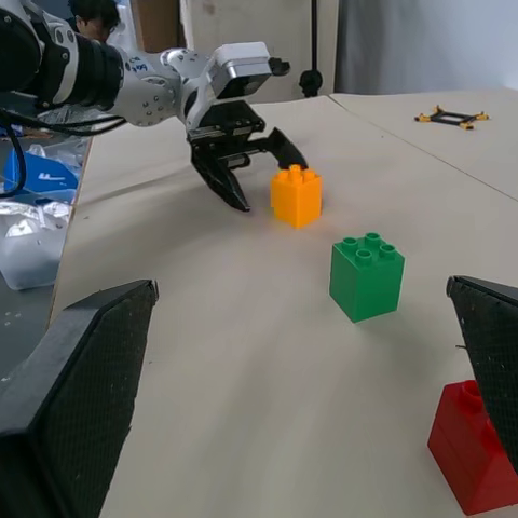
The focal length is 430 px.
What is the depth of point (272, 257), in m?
0.32
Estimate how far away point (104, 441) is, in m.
0.07
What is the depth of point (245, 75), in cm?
33.0
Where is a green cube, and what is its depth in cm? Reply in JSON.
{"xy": [367, 275], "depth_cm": 24.3}
